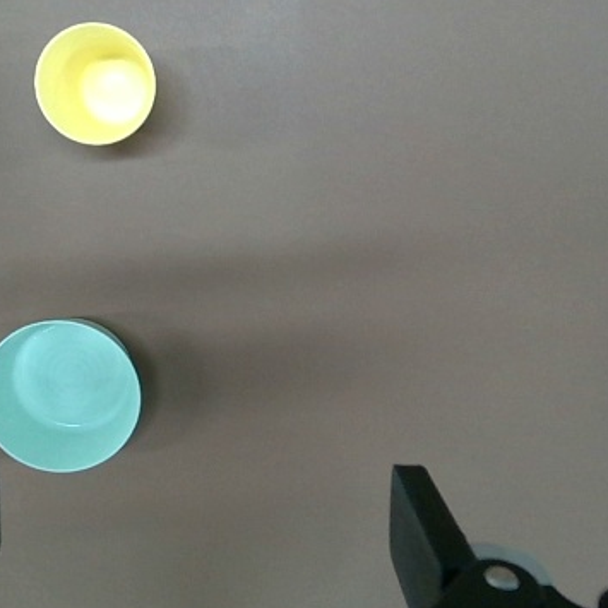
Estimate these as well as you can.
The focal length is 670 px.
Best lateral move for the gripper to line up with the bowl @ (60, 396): left.
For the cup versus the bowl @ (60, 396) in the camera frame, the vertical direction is up.
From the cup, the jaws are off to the right as seen in the photo.
